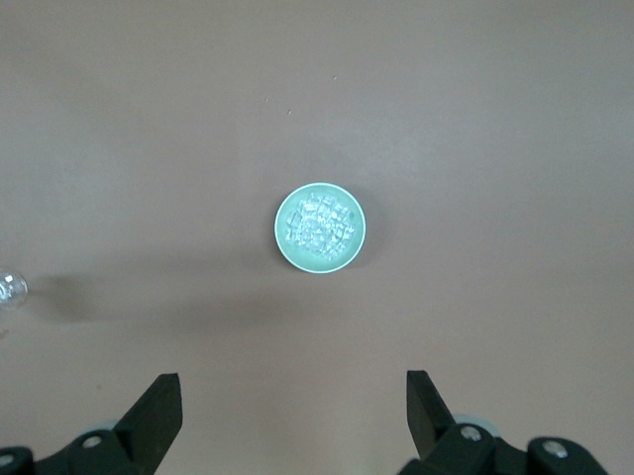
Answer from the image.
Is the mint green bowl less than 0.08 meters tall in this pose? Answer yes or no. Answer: yes
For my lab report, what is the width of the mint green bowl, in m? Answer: 0.136 meters
